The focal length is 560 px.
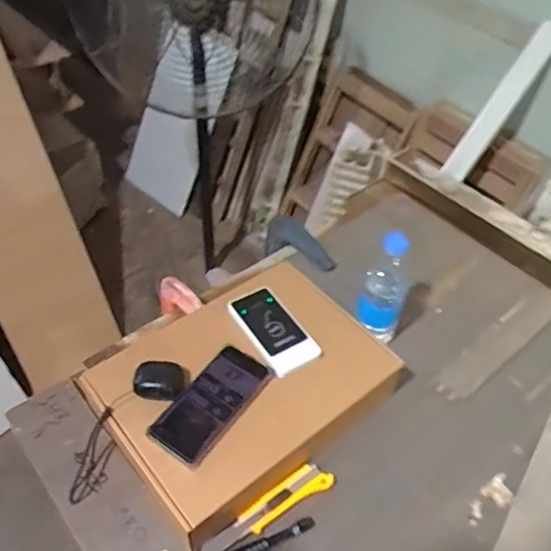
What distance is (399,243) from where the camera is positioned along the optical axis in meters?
0.74

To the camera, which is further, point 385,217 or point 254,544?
point 385,217

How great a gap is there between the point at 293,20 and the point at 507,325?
4.395 feet

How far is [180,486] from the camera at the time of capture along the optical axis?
65.1cm

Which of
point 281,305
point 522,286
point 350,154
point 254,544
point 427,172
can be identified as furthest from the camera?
point 350,154

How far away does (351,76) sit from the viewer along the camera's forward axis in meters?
1.73

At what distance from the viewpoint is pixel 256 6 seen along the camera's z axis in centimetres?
184.8

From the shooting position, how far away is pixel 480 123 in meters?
1.28

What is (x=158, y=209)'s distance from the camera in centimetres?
202.9

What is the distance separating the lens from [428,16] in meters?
1.54

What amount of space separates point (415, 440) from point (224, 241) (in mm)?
1514

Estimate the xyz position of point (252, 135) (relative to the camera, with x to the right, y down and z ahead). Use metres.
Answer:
(-0.078, -0.486, 1.939)

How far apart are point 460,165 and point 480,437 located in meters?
0.72

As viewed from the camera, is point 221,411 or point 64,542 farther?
point 64,542

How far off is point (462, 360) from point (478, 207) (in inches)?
15.12

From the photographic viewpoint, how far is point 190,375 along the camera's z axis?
71.3 centimetres

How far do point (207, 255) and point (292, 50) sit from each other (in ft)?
2.48

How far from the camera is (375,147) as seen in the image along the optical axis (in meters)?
1.58

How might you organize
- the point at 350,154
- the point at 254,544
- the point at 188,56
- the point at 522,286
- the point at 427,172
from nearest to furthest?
the point at 254,544
the point at 522,286
the point at 427,172
the point at 188,56
the point at 350,154

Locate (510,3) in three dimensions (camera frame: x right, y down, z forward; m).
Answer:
(0.624, -0.723, 1.482)

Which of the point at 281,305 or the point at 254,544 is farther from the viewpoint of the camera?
the point at 281,305

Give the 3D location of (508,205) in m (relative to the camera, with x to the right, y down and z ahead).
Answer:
(0.604, -0.181, 1.436)

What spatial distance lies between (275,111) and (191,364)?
132.9cm
